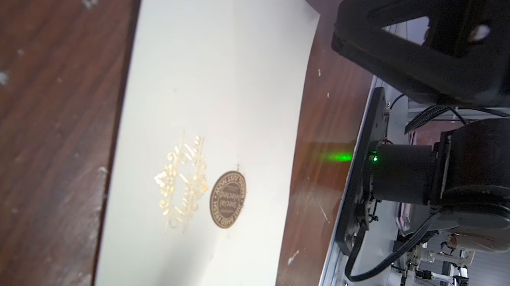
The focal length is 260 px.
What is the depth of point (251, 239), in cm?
13.8
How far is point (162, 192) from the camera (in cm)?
9.0
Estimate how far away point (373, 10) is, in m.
0.129
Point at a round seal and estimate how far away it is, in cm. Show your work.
Position in the image: (227, 199)
Endpoints: (220, 227), (234, 171)
Apparent size = sqrt((234 - 220)**2 + (227 - 171)**2) = 58 px
Real size ~ 2.5 cm
Distance from the camera = focal length * real size / apparent size = 260 * 2.5 / 58 = 11.2 cm
